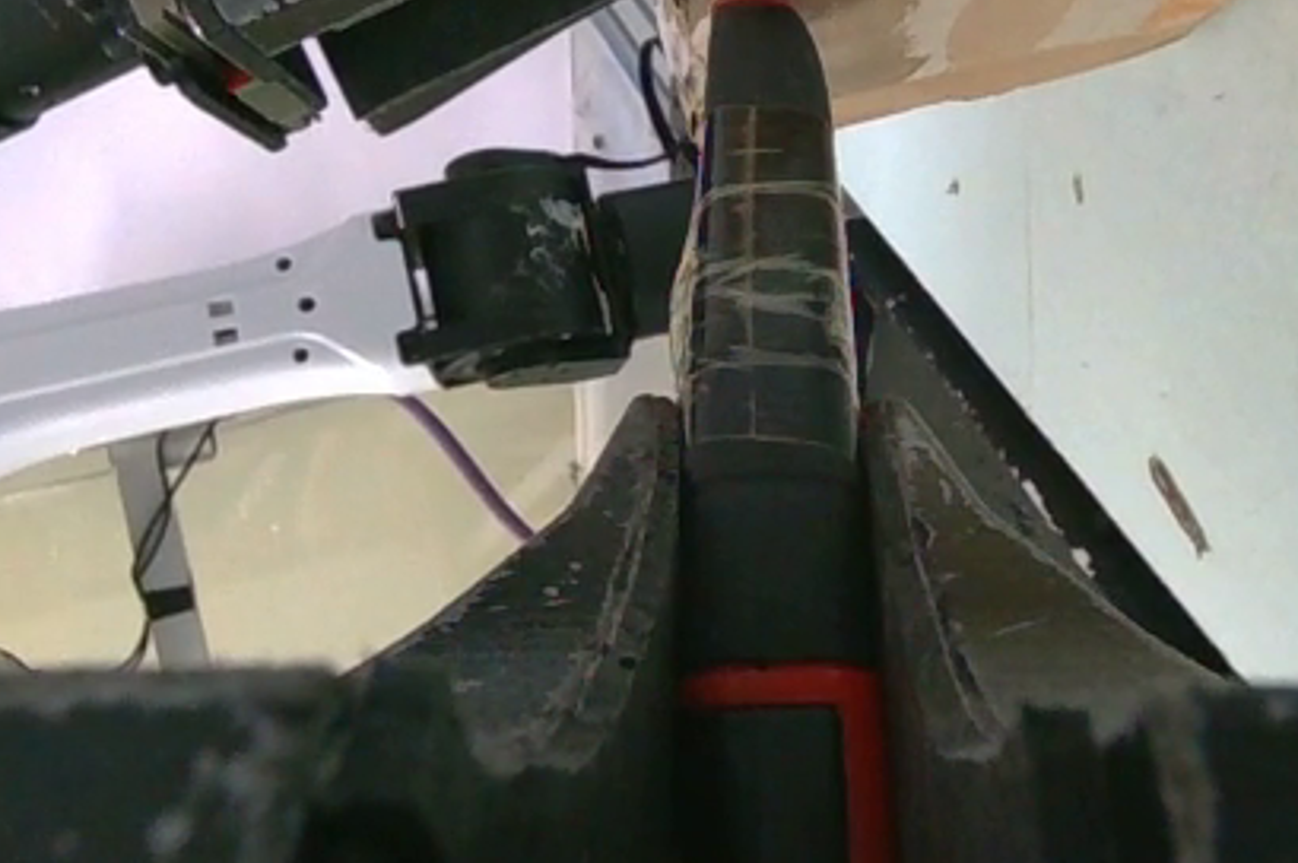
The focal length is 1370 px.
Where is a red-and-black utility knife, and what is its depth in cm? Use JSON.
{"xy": [766, 283], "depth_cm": 12.8}
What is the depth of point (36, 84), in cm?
25.0
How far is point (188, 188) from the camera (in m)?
0.796
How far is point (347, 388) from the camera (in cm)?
50.5
